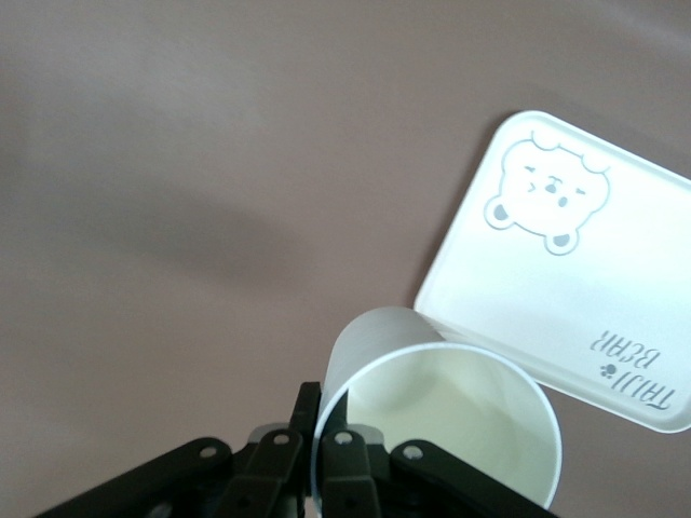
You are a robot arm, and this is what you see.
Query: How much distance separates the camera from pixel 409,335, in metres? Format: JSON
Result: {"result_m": 0.145}
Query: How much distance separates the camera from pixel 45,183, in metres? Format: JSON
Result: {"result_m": 0.381}
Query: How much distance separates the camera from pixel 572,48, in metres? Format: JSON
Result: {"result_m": 0.350}
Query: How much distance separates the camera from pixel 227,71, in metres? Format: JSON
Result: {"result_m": 0.358}
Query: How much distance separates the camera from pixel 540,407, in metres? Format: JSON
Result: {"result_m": 0.142}
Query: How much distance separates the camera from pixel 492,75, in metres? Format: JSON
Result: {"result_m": 0.355}
